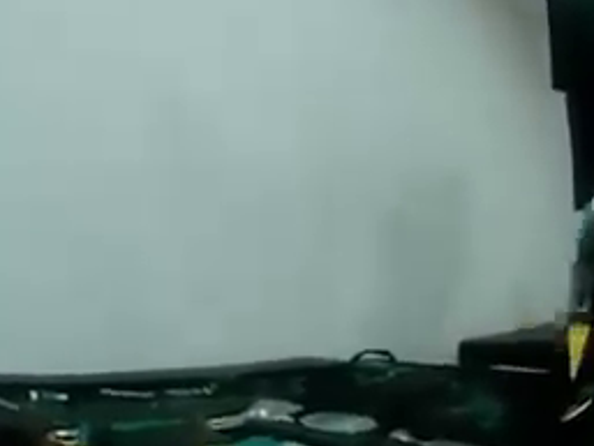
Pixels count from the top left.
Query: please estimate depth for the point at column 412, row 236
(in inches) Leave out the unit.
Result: 50.4
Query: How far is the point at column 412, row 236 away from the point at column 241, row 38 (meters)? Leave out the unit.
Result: 0.676
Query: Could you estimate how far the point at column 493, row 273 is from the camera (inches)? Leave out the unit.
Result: 66.9
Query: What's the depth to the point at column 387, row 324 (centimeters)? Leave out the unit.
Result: 117.5
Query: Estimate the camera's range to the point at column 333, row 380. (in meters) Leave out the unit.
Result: 0.509
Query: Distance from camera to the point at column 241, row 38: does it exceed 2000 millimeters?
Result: No
